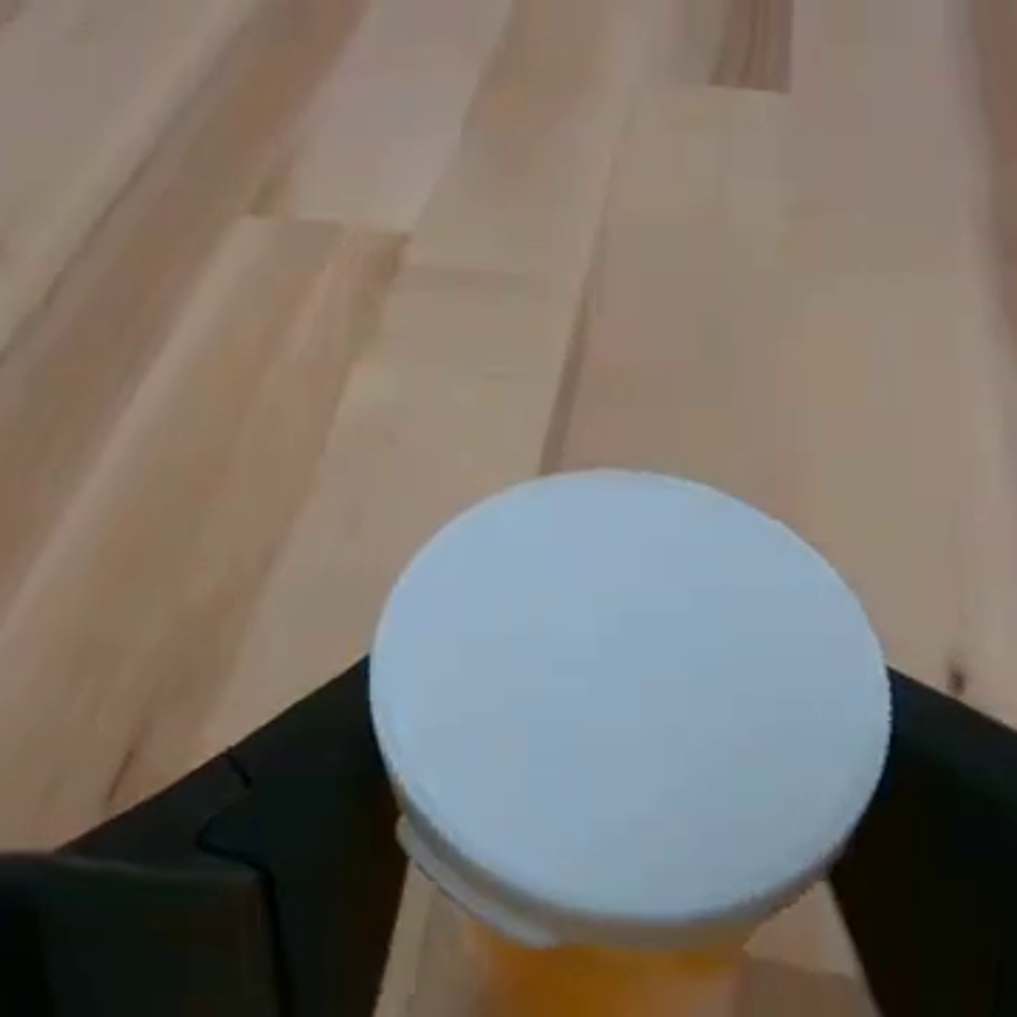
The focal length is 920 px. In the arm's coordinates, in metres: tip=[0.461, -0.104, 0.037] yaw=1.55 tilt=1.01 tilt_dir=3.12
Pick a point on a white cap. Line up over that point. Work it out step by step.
White cap: pixel (628, 673)
Spot straight below the gripper: (599, 676)
Gap right in the image ~ -0.001 m
Gap up in the image ~ -0.015 m
Image right, in the arm's axes = (cos(yaw), sin(yaw)) = (cos(1.55), sin(1.55)) = (0.021, 1.000)
Image up, in the arm's axes = (-sin(yaw), cos(yaw)) = (-1.000, 0.021)
Move = gap right * image right + gap up * image up = -0.001 * (0.021, 1.000) + (-0.015) * (-1.000, 0.021) = (0.015, -0.001) m
New position = tip + move = (0.461, -0.104) + (0.015, -0.001) = (0.476, -0.105) m
Length of the move = sqrt(0.015**2 + (-0.001)**2) = 0.015 m
Lined up before the move (within 0.02 m)? 0.015 < 0.02, so yes
